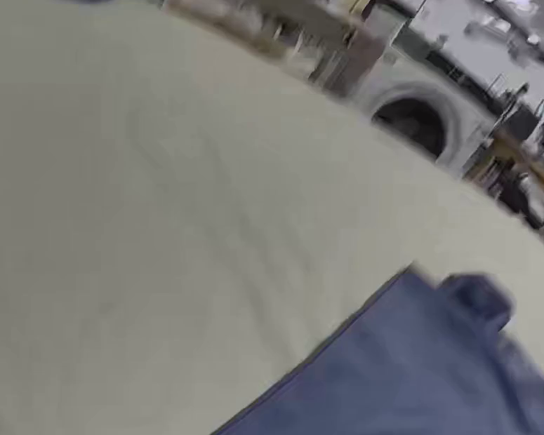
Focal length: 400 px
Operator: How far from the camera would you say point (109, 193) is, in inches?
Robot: 12.3in
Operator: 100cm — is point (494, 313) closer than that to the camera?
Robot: Yep
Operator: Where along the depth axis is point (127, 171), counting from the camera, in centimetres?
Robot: 34.4cm
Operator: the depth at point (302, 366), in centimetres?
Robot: 29.4cm
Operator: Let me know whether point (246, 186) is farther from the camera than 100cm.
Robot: Nope
